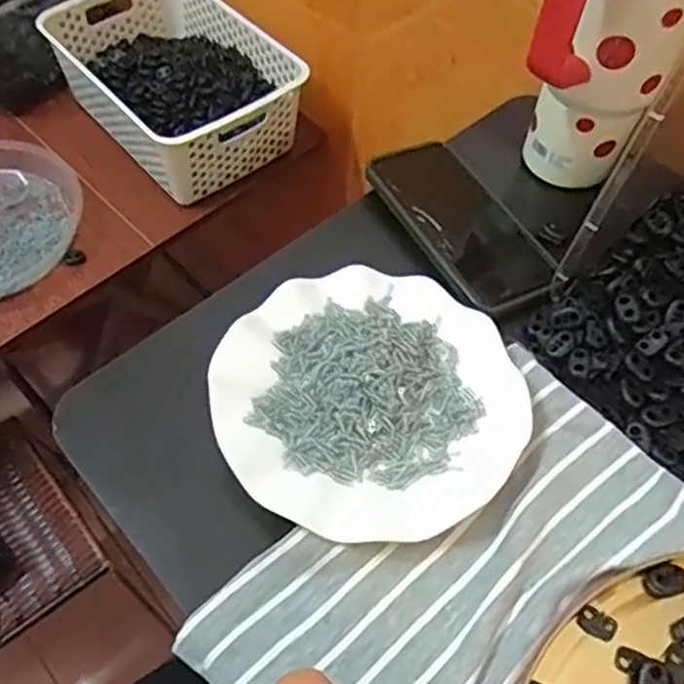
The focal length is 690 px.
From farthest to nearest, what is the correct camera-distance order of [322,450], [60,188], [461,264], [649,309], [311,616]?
1. [60,188]
2. [461,264]
3. [649,309]
4. [322,450]
5. [311,616]

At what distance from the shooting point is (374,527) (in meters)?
0.381

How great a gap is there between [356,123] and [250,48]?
0.166 m

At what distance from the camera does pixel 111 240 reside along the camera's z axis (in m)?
0.775

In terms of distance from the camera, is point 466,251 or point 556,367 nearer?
point 556,367

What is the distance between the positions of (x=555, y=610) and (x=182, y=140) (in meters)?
0.573

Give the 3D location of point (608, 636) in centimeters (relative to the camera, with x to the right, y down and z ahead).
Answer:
(13.8, 15.3, 36.7)

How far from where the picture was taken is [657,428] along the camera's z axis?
432 millimetres

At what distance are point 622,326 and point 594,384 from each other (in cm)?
4.1

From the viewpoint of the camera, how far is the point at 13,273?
743 mm

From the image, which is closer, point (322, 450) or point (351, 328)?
point (322, 450)

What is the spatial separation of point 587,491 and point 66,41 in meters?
0.820

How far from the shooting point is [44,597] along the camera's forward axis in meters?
0.759

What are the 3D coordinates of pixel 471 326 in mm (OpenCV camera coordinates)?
(84, -10, 454)

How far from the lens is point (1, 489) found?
0.801 metres

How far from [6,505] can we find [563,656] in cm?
67.3

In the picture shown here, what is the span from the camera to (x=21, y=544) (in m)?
0.789

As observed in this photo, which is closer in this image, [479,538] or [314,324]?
[479,538]

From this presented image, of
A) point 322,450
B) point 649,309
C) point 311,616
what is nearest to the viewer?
point 311,616

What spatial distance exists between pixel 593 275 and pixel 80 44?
740mm

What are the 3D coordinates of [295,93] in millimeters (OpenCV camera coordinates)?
(-54, -287, 790)

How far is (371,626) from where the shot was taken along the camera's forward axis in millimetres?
363

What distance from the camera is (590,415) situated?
0.434 meters
